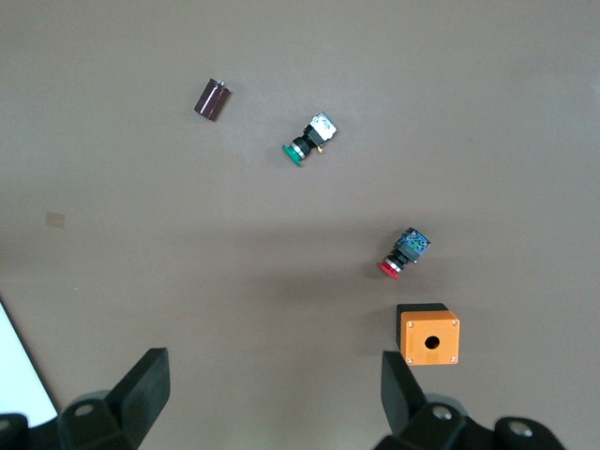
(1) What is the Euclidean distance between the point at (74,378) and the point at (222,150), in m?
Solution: 0.474 m
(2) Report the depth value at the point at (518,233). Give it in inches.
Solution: 22.0 in
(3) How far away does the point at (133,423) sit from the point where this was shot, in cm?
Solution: 11.9 cm
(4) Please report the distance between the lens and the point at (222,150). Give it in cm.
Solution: 54.8 cm
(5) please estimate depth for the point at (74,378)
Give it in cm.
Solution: 62.4 cm
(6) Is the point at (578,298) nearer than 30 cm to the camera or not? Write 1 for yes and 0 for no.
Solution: 0
